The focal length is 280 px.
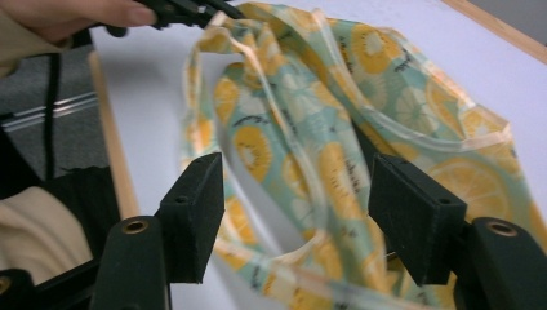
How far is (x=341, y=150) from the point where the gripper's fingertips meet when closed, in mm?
98

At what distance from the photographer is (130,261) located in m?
0.055

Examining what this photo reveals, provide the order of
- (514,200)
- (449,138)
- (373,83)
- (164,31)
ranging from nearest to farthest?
(514,200) < (449,138) < (373,83) < (164,31)

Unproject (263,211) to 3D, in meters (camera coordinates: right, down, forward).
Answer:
(-0.008, 0.046, 0.228)

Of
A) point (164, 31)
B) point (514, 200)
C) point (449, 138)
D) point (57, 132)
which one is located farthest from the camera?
point (57, 132)

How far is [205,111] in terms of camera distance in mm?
262

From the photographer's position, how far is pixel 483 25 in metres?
0.400

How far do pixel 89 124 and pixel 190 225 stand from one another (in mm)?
1165

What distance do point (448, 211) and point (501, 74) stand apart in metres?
0.372

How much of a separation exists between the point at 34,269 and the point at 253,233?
0.214m

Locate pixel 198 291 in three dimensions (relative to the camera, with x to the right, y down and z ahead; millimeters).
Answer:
(-52, 95, 195)

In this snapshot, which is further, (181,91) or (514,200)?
(181,91)

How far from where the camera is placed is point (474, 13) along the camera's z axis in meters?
0.423

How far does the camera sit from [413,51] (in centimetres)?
23.7

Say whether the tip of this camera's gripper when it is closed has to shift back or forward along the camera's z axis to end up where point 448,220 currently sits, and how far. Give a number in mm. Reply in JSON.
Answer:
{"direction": "back", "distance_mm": 44}

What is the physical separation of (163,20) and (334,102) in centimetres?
15.6

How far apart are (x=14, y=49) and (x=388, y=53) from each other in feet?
1.086

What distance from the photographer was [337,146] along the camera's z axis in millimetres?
202

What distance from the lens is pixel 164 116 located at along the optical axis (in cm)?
28.4

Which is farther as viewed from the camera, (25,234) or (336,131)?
(25,234)

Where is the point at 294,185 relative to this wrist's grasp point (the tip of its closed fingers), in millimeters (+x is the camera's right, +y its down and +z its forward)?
(7, 16, 94)

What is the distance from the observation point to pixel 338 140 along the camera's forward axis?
0.674ft

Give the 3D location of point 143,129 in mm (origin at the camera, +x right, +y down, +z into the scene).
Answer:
(-127, -24, 275)

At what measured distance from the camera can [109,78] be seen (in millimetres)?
316

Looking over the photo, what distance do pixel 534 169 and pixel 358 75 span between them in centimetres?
18.7

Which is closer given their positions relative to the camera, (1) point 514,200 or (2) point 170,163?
(1) point 514,200

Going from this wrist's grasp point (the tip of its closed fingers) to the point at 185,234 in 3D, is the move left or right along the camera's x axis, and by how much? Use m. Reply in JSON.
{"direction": "left", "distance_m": 0.030}
